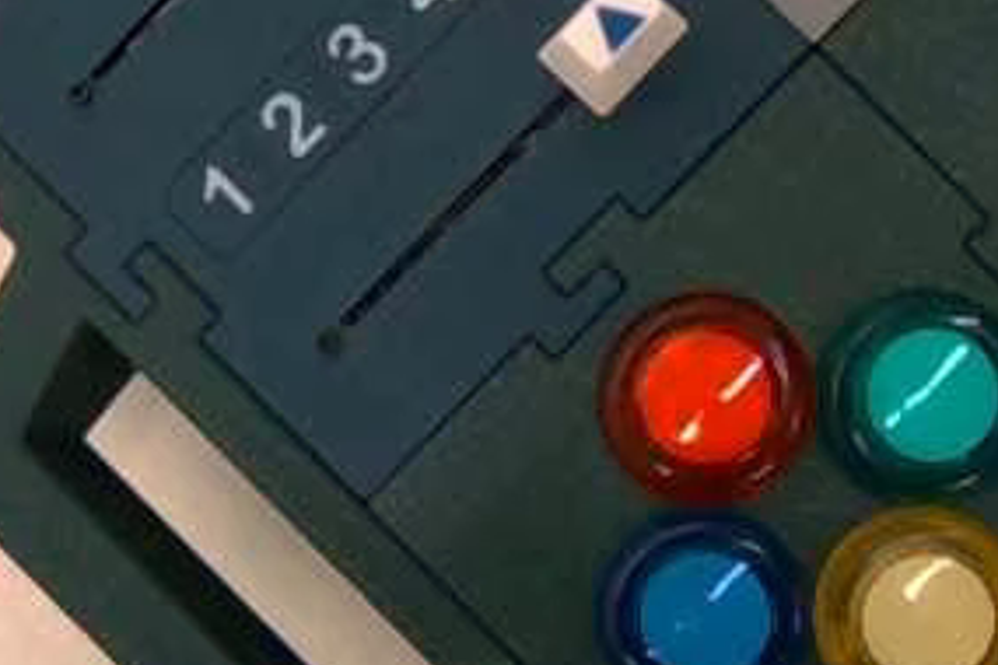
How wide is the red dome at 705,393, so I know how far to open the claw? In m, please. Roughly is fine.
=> 0.03 meters, roughly.
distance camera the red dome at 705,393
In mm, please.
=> Looks like 226 millimeters.
